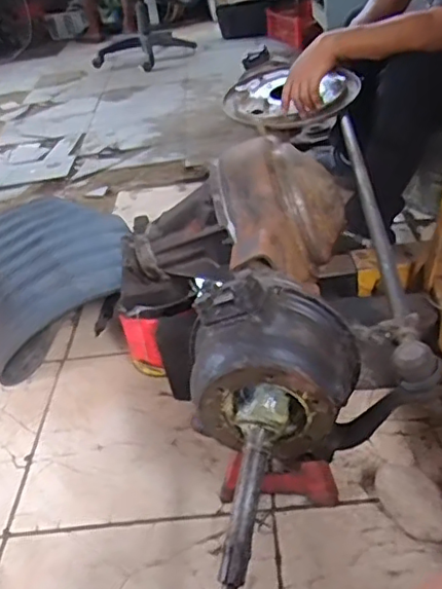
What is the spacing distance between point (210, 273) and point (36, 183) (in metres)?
1.235

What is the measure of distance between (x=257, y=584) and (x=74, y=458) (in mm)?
393

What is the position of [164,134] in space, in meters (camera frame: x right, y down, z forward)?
(-0.214, -0.612, 2.330)

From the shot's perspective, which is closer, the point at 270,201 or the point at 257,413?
the point at 257,413

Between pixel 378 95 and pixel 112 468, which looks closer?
pixel 112 468

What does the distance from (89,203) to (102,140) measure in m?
0.501

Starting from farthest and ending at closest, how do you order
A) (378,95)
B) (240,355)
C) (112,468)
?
1. (378,95)
2. (112,468)
3. (240,355)

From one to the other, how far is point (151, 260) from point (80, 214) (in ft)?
1.771

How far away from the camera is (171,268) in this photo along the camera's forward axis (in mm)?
1074

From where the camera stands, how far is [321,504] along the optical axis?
927 mm

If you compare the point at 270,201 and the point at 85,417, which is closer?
the point at 270,201

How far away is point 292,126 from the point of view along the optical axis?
125.9 cm

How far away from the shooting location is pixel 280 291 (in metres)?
0.680

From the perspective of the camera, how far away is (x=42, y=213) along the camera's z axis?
1586mm

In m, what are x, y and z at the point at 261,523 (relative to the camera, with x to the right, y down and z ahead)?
(0.060, 0.334, 0.917)

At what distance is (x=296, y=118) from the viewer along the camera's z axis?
1.235 metres

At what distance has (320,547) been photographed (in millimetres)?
867

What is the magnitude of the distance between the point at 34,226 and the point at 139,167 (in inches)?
24.70

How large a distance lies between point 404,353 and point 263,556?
0.402 m

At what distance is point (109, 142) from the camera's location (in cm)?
228.0

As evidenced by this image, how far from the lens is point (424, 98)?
129.5 centimetres

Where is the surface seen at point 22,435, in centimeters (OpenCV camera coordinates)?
(-35.7, 25.2, 112.8)

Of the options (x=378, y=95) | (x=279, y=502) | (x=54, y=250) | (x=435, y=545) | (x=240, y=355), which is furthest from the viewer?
(x=54, y=250)
